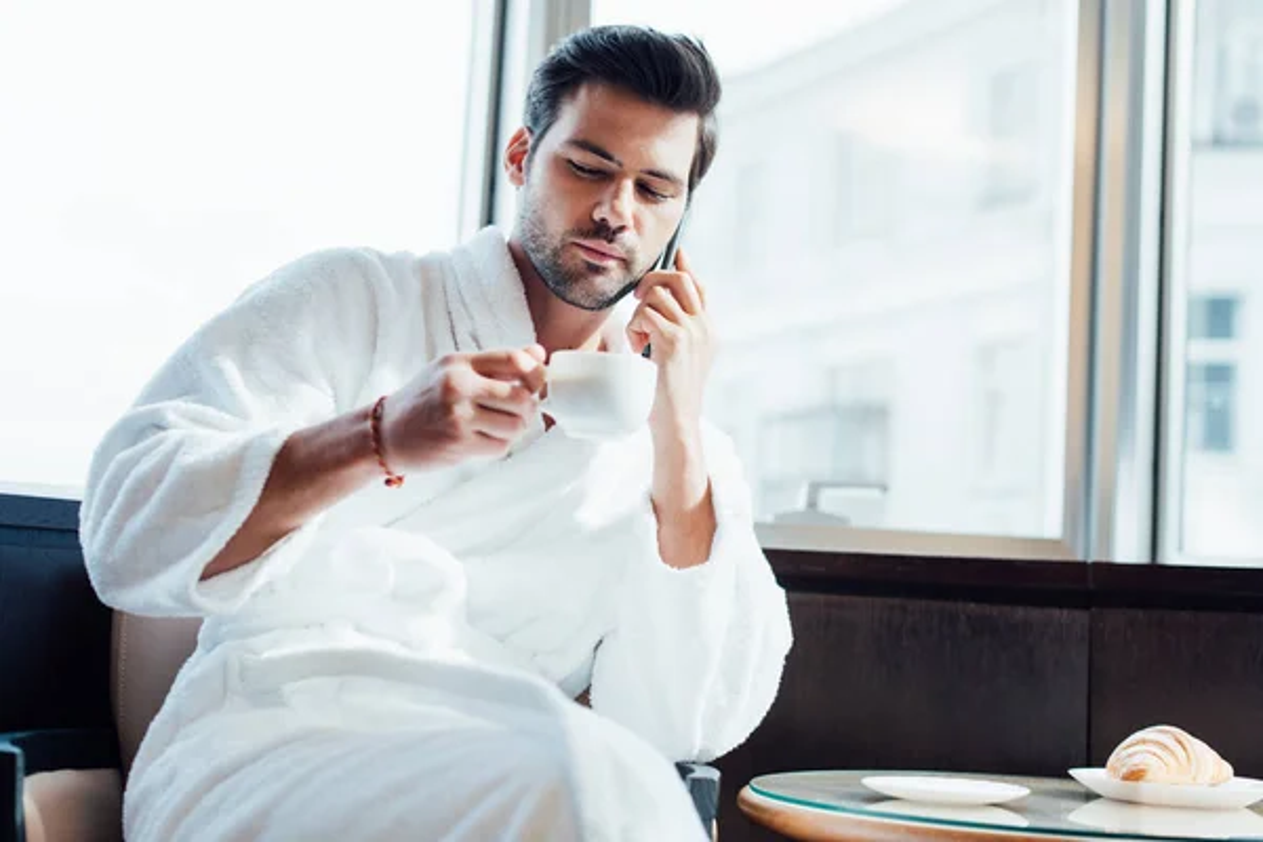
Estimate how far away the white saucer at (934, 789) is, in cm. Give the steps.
Edges: (861, 783), (1029, 795)
Real span ≈ 18.6 cm
Span in the image = √((1029 − 861)² + (795 − 783)²) = 168 px
Focal length ≈ 1600 px
Depth = focal length × real span ÷ span in the image = 1600 × 18.6 ÷ 168 = 177.1 cm
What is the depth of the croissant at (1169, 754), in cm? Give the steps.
Edges: (1106, 761), (1233, 769)
Real span ≈ 14.7 cm
Span in the image = √((1233 − 1106)² + (769 − 761)²) = 127 px
Depth = focal length × real span ÷ span in the image = 1600 × 14.7 ÷ 127 = 185.2 cm
